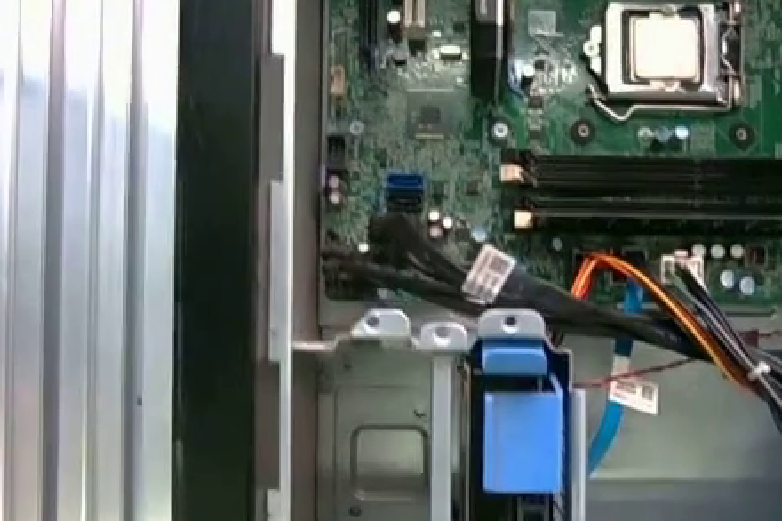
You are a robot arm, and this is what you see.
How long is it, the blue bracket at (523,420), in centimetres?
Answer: close to 4.0 centimetres
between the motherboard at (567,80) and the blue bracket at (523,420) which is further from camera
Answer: The motherboard is the more distant one.
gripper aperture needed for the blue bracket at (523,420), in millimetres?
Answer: Somewhere near 22 millimetres.
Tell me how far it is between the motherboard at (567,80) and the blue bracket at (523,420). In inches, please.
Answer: About 8.0 inches.
